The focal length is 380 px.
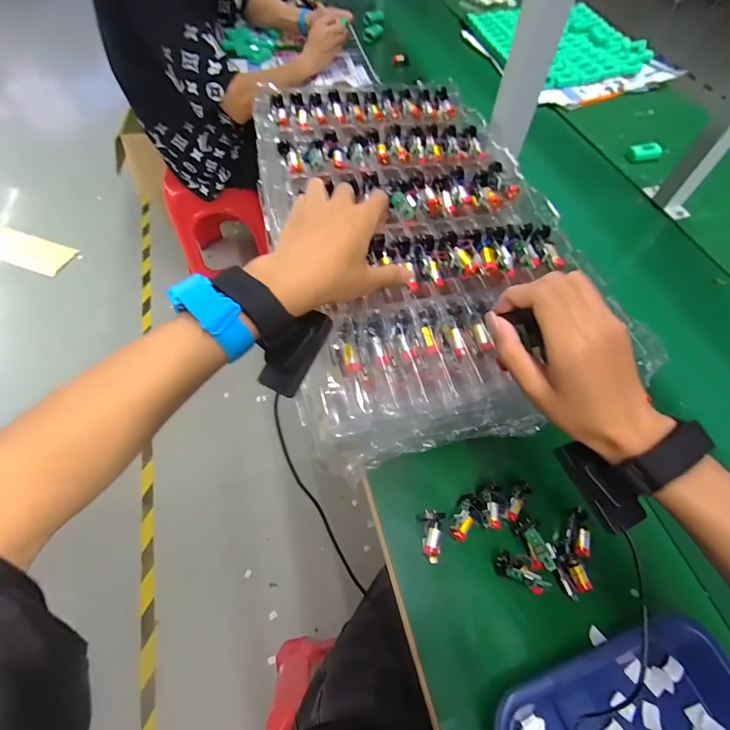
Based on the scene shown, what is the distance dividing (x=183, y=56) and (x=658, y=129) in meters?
1.11

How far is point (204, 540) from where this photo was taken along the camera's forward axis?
104.1 cm

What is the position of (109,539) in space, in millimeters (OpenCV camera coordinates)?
(-1067, 729, 1579)

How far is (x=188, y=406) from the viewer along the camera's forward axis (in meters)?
1.10

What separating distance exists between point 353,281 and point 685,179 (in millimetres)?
805

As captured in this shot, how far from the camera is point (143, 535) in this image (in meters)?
1.12

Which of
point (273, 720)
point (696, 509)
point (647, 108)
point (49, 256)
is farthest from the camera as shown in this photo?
point (49, 256)

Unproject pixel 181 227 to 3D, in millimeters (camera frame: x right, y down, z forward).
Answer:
(-615, -460, 1272)

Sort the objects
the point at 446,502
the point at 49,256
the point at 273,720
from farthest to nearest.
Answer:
the point at 49,256 > the point at 273,720 > the point at 446,502

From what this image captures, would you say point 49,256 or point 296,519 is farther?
point 49,256

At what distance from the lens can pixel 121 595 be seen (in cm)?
157.2

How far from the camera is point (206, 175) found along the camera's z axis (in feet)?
3.59

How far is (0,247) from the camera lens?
5.289 feet

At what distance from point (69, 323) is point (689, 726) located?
83.43 inches

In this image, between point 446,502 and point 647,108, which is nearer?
point 446,502

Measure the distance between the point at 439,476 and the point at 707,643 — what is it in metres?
0.31

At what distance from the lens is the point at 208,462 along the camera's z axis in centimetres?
109.6

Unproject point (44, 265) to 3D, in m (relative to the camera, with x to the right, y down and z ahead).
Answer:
(-1.368, -0.423, 1.614)

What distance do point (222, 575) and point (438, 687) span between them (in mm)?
831

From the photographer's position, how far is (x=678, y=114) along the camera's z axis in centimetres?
92.6

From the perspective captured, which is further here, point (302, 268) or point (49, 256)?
point (49, 256)

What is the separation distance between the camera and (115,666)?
4.714 ft

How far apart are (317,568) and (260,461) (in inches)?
13.65
